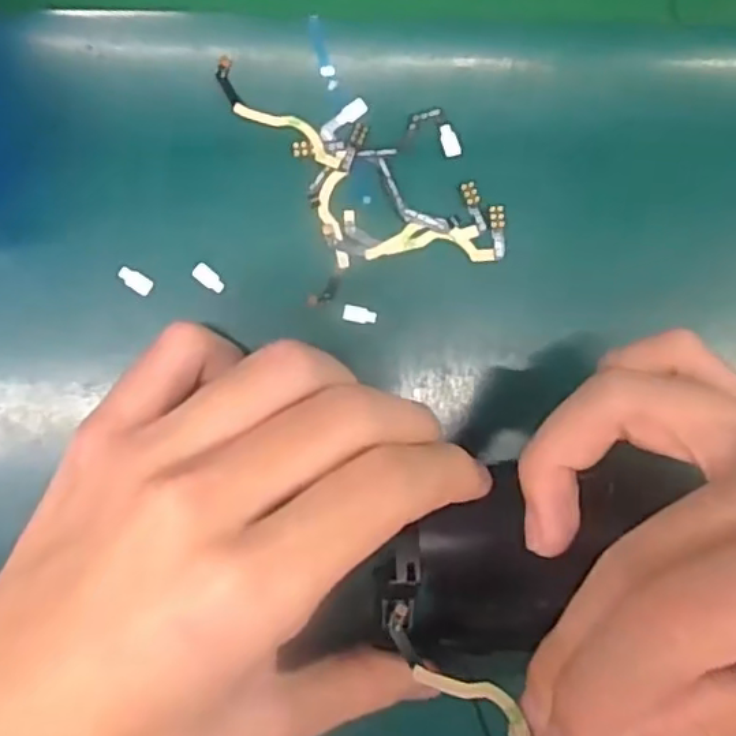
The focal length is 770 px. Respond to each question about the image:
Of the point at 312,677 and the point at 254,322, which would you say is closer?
the point at 312,677

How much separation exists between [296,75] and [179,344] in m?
0.100

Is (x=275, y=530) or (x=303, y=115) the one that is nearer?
(x=275, y=530)

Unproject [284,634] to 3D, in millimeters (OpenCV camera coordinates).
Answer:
(-18, 57, 169)

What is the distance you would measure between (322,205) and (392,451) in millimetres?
95

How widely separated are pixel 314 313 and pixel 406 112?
0.239 ft

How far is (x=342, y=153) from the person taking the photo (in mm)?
245

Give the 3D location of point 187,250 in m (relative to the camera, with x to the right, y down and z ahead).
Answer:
(-0.057, -0.038, 0.239)

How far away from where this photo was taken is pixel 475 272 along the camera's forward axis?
9.93 inches

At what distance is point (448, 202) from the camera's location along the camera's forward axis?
249 millimetres

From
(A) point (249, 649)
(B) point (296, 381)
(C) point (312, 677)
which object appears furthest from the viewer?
(C) point (312, 677)

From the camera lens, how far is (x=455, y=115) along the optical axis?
0.249 metres

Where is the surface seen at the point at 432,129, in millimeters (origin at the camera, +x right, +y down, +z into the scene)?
(21, -79, 249)

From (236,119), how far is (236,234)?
37mm

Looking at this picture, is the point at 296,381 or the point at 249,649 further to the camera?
the point at 296,381

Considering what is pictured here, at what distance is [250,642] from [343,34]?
0.186 meters

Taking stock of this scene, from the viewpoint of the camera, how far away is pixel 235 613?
0.165 metres

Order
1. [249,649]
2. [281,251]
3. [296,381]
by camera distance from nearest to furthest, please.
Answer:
[249,649] → [296,381] → [281,251]

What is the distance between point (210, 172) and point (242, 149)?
0.013 m

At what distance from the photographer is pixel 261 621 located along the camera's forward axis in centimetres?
16.7

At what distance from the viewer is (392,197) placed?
0.247m

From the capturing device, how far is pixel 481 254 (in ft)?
0.826

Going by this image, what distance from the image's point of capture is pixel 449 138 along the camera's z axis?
0.249 metres
